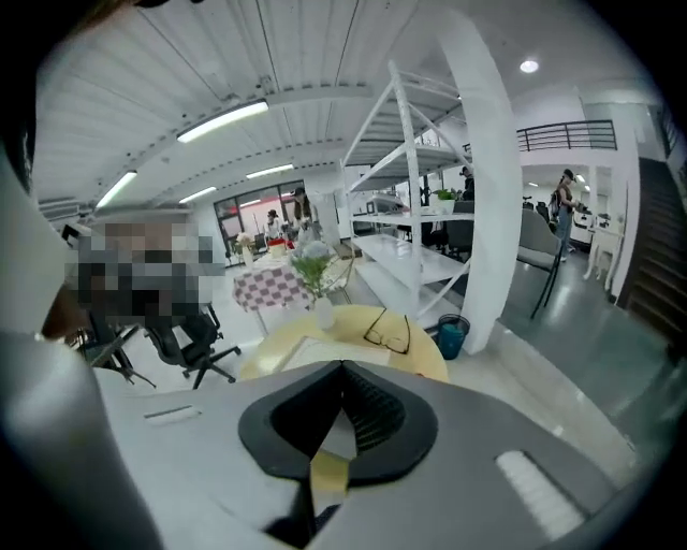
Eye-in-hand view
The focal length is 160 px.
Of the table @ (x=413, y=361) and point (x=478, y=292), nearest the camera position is the table @ (x=413, y=361).
